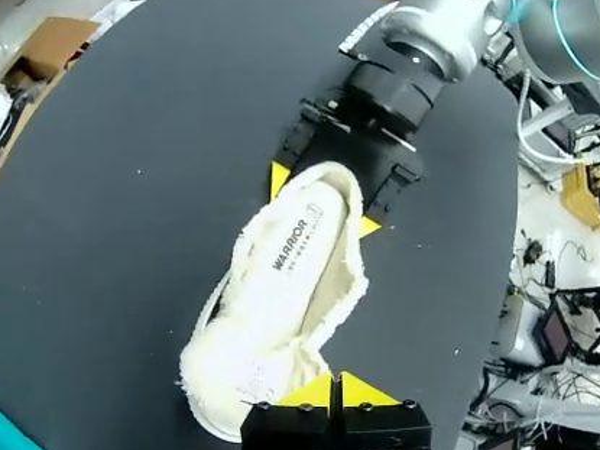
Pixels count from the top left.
Give the depth of the spot at <90, 274> relative to the camera. (Unit: millimeters)
251 millimetres
What's the depth to the spot at <90, 232>? (Unit: millimeters)
261 millimetres
Find the distance between the spot at <171, 112> and the spot at <90, 232>. (Unit: millimeters)
156 millimetres
What distance is there between the spot at <502, 49> and the spot at <143, 326>? (Unit: millimeters)
1466 millimetres
